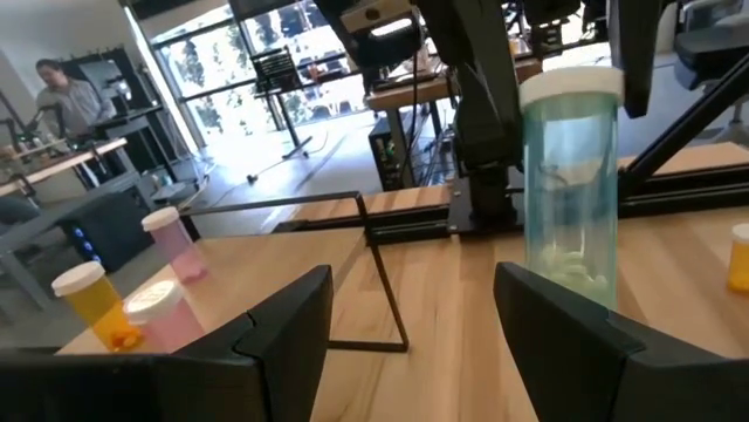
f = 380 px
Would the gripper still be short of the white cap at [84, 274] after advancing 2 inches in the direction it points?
yes
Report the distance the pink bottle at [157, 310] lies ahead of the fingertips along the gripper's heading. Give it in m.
Still 0.060 metres.
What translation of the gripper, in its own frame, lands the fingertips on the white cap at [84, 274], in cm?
The hand-frame displacement from the fingertips to the white cap at [84, 274] is 19.9 centimetres to the left, 6.3 centimetres down and 11.6 centimetres forward.
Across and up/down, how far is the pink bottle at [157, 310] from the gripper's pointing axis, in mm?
The sideways and vertical offset from the gripper's axis to the pink bottle at [157, 310] is 118 millimetres to the left and 51 millimetres down.
